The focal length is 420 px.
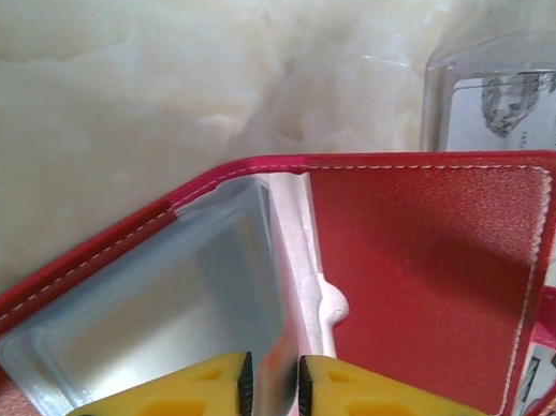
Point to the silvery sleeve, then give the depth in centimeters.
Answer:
[141,324], 10.0 centimeters

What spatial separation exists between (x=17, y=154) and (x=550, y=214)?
0.113 meters

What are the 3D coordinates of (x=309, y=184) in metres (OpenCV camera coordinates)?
(0.008, -0.006, 0.112)

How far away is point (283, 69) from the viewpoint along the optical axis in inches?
4.80

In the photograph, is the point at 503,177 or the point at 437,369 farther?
the point at 437,369

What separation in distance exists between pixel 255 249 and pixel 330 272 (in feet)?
0.073

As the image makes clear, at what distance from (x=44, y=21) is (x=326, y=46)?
0.080 m

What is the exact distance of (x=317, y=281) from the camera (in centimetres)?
12.5

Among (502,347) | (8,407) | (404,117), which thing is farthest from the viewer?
(404,117)

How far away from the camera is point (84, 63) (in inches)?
3.34

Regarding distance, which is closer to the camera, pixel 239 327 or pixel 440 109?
pixel 239 327

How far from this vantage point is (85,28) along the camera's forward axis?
0.083 metres

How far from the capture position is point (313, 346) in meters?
0.132

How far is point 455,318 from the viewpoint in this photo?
0.112 m

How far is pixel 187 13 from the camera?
97mm

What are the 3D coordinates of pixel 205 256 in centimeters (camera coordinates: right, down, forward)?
(-1.9, 1.3, 11.1)

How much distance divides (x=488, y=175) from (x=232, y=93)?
6.6cm

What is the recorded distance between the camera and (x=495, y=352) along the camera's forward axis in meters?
0.112
